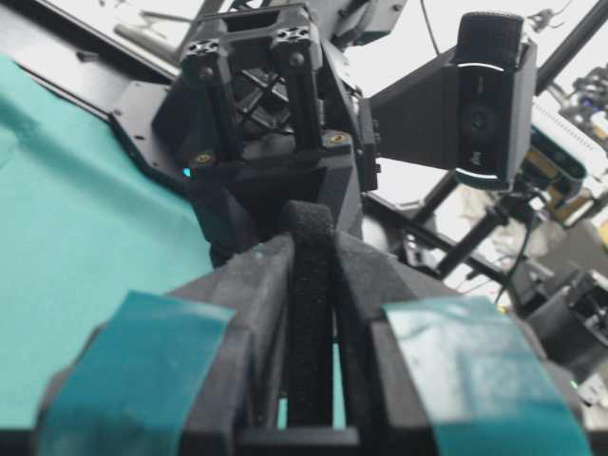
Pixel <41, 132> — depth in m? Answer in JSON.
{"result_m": 0.507}
